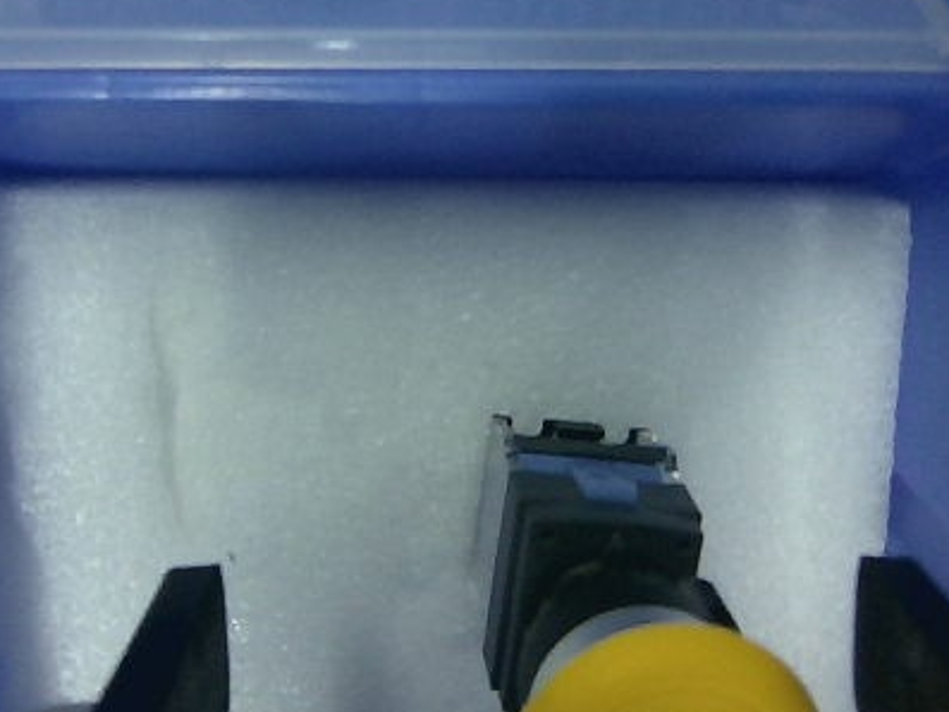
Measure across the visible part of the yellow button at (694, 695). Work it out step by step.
Physical span ≈ 3.3 cm
Edge pixels: (531, 695), (809, 695)
Span in the image = 809 - 531 = 278 px
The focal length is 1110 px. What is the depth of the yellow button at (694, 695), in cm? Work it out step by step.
Distance from the camera = focal length · physical span / span in the image = 1110 · 3.3 / 278 = 13.2 cm
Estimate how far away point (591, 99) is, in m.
0.158
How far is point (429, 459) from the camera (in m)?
0.202
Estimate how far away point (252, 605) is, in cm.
20.6
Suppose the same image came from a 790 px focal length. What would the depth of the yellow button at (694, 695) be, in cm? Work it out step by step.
Distance from the camera = focal length · physical span / span in the image = 790 · 3.3 / 278 = 9.4 cm
